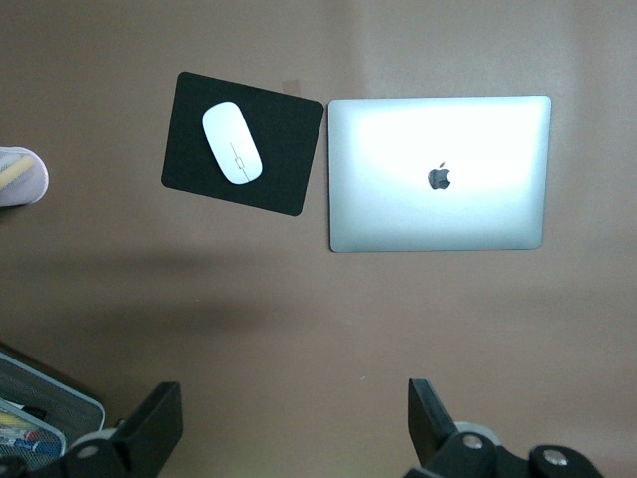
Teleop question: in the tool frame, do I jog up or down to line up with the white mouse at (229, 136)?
Go up.
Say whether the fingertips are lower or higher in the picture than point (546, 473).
In the picture, the fingertips appear higher than point (546, 473).
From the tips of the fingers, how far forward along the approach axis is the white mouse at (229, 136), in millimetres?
369 mm from the fingertips.
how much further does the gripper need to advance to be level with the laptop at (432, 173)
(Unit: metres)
Something like 0.385 m.
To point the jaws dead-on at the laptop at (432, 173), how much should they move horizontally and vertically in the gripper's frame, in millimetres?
Move 164 mm right and 126 mm up.
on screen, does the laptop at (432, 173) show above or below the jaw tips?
The laptop at (432, 173) appears above the jaw tips in the 2D image.
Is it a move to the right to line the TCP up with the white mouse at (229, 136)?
No.
